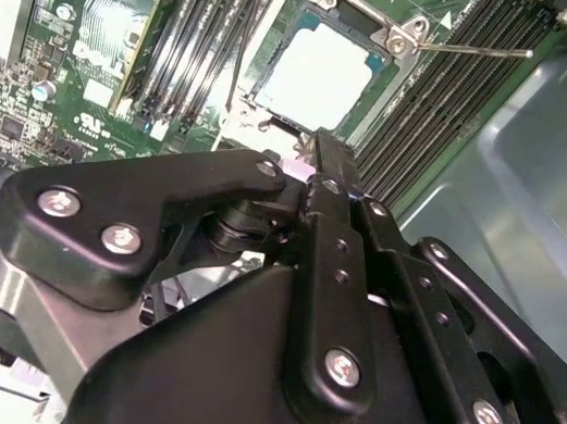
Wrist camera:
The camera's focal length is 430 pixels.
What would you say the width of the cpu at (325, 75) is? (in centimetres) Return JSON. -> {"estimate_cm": 4.4}
